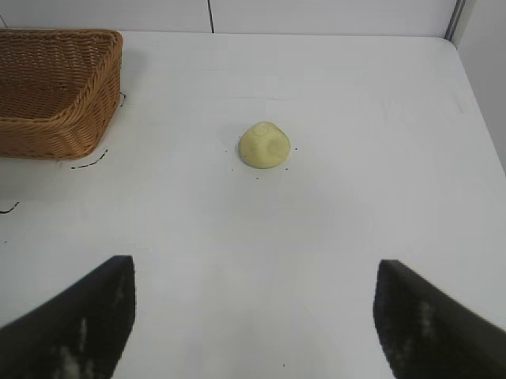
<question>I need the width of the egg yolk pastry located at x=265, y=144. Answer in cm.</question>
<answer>about 5.7 centimeters</answer>
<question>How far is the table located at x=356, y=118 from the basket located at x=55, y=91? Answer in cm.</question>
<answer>about 42.6 centimeters</answer>
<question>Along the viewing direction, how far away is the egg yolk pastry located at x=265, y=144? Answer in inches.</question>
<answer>about 18.4 inches</answer>
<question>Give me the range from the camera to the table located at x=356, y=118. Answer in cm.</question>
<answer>about 54.6 centimeters</answer>
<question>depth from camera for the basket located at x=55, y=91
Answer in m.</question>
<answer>about 0.587 meters</answer>
